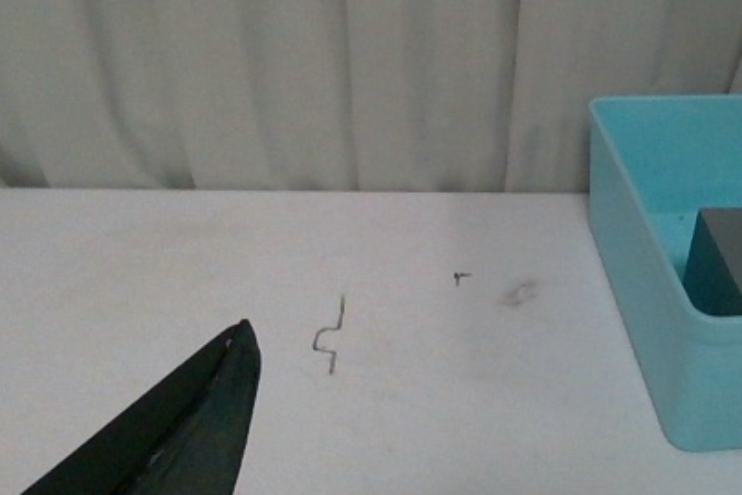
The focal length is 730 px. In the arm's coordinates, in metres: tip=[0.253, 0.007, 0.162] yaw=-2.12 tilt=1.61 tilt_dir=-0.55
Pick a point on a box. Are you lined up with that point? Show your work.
Box: at (662, 332)
Where the gripper would land, going straight down: below the image
Gap right in the image ≈ 0.096 m
Gap up in the image ≈ 0.223 m
Image right, in the arm's axes = (cos(yaw), sin(yaw)) = (cos(-2.12), sin(-2.12)) = (-0.522, -0.853)
Image up, in the arm's axes = (-sin(yaw), cos(yaw)) = (0.853, -0.522)
Move = gap right · image right + gap up · image up = 0.096 · (-0.522, -0.853) + 0.223 · (0.853, -0.522) = (0.140, -0.198) m
New position = tip + move = (0.253, 0.007) + (0.140, -0.198) = (0.393, -0.191) m
Length of the move = √(0.140² + (-0.198)²) = 0.242 m
Lined up (within 0.02 m)? 0.242 ≥ 0.02, so no
